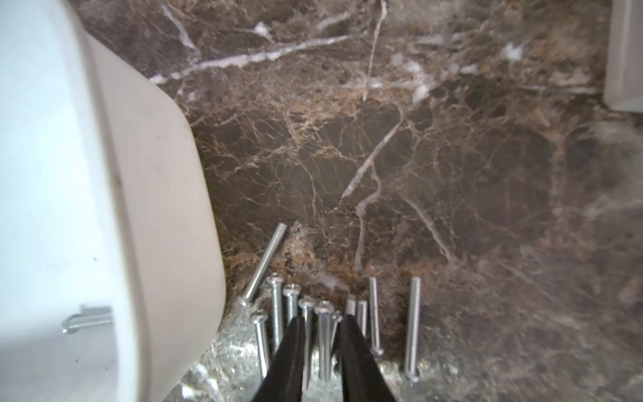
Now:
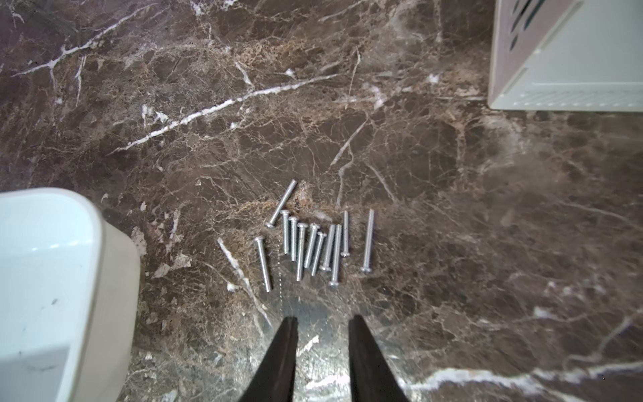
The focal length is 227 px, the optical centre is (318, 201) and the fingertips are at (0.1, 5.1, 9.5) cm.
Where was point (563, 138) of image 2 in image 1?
out of view
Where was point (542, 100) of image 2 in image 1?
out of view
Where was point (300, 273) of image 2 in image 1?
[307, 378]
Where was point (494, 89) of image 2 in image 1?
[623, 74]
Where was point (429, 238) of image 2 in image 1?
[506, 320]
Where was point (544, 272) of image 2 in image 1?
out of view
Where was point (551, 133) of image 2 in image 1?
out of view
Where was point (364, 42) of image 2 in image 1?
out of view
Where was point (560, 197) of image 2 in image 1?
out of view
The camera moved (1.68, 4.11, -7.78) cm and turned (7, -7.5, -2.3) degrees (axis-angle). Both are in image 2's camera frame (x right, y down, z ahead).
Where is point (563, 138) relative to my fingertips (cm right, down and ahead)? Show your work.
In image 1: out of view, so can't triangulate
Depth ≈ 14.9 cm
Right of the camera ≈ 16.2 cm
Down from the camera ≈ -3.9 cm
From the fingertips = (right, down, depth) - fingertips = (16.2, -3.9, 14.9) - (0.1, 5.1, 9.5) = (16.1, -9.0, 5.4) cm
Between the fingers? no
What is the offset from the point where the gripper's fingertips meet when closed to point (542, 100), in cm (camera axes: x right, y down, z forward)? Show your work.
In image 1: out of view, so can't triangulate
Depth ≈ 14.5 cm
Right of the camera ≈ 14.4 cm
Down from the camera ≈ -6.1 cm
From the fingertips = (right, down, depth) - fingertips = (14.4, -6.1, 14.5) - (0.1, 5.1, 9.5) = (14.3, -11.2, 5.0) cm
Between the fingers? no
